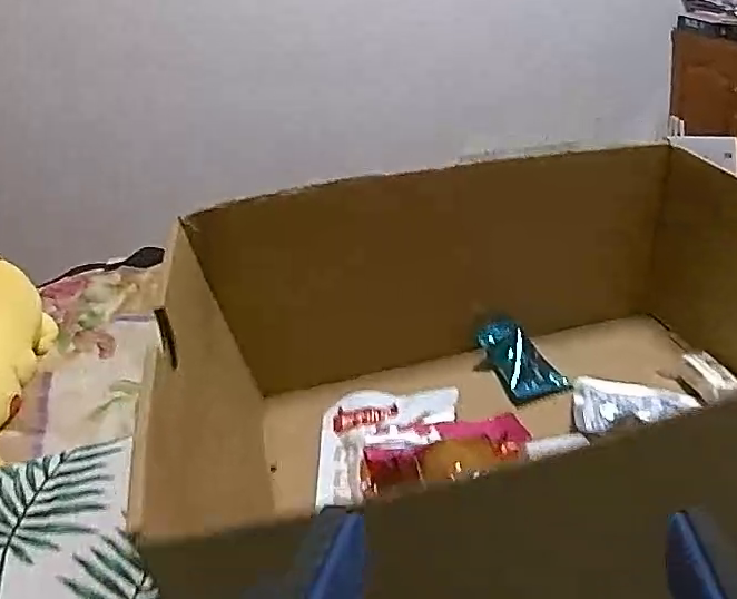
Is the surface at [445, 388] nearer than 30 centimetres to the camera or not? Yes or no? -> no
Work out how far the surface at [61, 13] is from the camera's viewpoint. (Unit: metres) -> Around 1.666 metres.
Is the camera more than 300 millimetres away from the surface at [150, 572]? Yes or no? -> no
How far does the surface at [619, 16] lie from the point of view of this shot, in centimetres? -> 196.9 centimetres.
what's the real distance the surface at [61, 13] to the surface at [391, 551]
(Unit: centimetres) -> Just about 194.0 centimetres.
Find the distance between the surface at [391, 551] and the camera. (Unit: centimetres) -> 17.5 centimetres, roughly.
